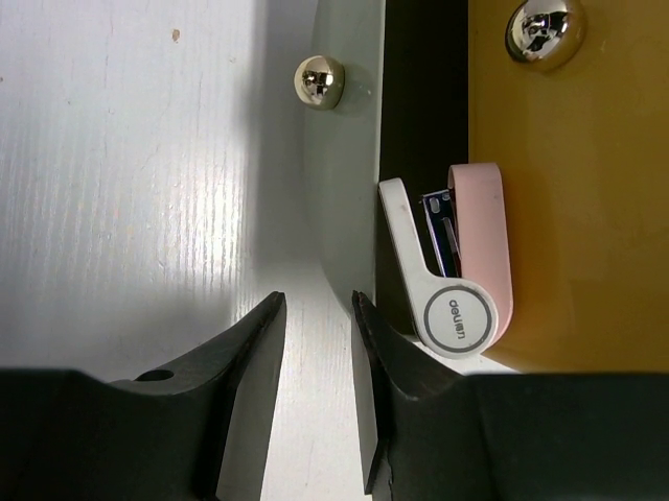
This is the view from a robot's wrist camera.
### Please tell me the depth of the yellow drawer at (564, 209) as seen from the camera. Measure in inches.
Its depth is about 4.9 inches.

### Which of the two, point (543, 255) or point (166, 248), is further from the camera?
Point (166, 248) sits farther back.

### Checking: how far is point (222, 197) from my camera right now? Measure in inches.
Roughly 8.5 inches from the viewpoint.

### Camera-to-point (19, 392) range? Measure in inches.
Close to 1.3 inches.

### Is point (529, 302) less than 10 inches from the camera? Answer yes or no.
Yes

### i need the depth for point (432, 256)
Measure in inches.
Somewhere near 5.4 inches.

